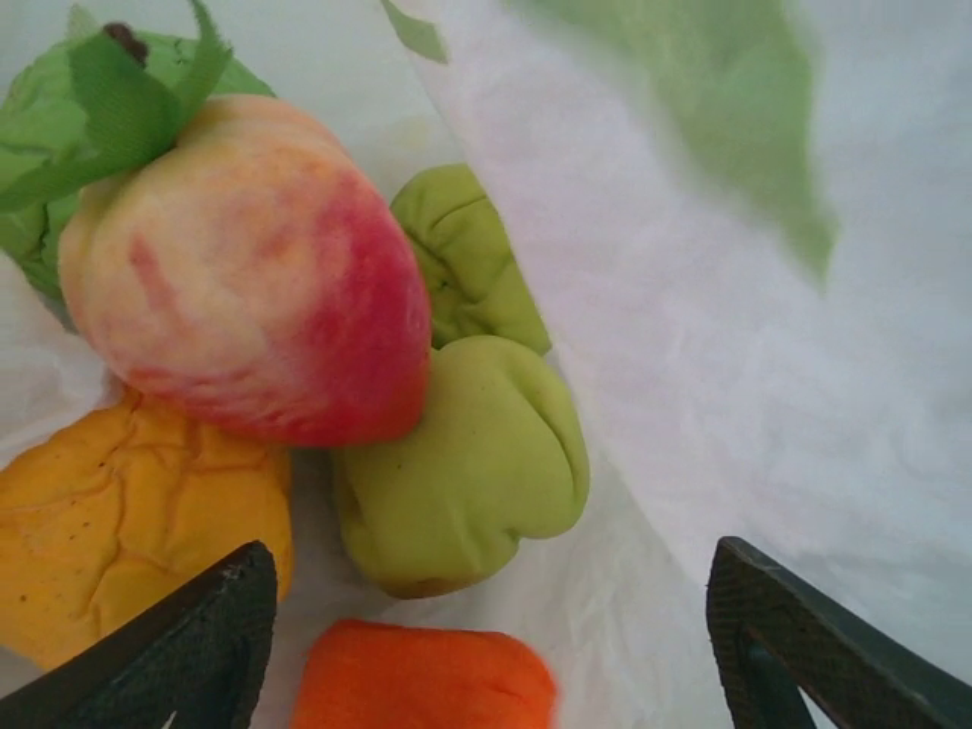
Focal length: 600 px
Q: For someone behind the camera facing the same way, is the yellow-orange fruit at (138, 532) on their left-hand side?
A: Yes
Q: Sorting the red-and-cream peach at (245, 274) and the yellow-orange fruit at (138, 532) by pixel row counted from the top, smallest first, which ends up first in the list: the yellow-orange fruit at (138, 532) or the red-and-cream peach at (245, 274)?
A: The red-and-cream peach
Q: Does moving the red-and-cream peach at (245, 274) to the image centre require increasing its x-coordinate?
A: Yes
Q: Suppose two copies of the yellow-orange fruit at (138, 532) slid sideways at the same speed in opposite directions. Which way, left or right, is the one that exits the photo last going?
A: Right
